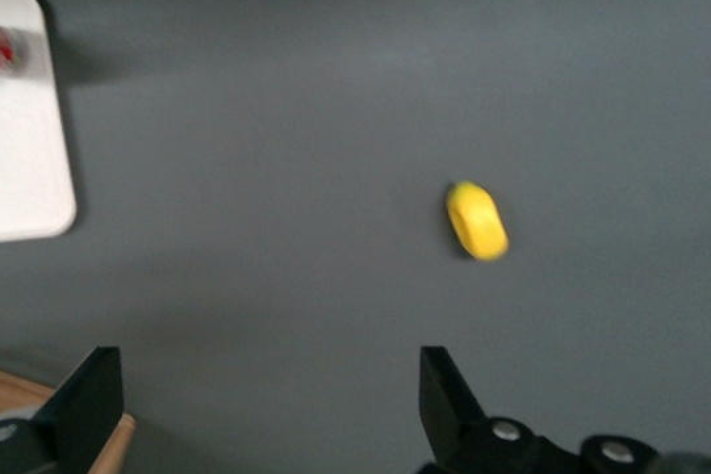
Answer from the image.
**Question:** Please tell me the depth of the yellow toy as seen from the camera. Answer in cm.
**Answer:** Approx. 51.3cm

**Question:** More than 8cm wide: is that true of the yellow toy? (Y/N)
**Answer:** N

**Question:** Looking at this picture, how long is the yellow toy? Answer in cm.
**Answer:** Approx. 8.8cm

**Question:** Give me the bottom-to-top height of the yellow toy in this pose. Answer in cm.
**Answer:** Approx. 5.0cm

